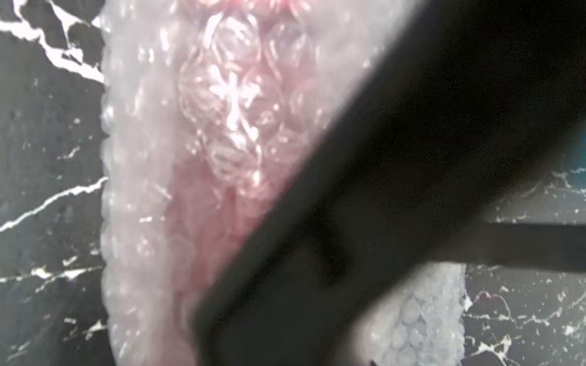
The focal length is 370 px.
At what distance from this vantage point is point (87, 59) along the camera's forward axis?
0.099 meters

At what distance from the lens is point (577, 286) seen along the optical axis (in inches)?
10.61

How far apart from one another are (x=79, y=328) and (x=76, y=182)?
1.56 inches

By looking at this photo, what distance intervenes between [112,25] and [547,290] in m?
0.271

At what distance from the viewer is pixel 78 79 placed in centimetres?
9.8

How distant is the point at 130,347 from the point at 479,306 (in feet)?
0.580

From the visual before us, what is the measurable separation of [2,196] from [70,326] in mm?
39

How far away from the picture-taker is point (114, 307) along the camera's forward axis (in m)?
0.108

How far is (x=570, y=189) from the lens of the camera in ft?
0.847

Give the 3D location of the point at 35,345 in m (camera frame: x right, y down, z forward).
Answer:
(-0.072, 0.042, 0.098)

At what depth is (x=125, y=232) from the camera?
107 mm

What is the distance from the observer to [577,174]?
0.262m

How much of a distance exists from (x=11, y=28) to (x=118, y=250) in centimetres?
6.4

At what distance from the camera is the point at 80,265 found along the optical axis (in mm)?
102

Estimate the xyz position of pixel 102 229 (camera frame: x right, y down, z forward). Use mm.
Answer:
(-57, 13, 105)

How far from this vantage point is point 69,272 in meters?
0.101

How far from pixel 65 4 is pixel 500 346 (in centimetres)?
25.3

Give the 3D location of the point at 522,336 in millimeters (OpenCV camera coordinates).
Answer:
(130, 82, 236)
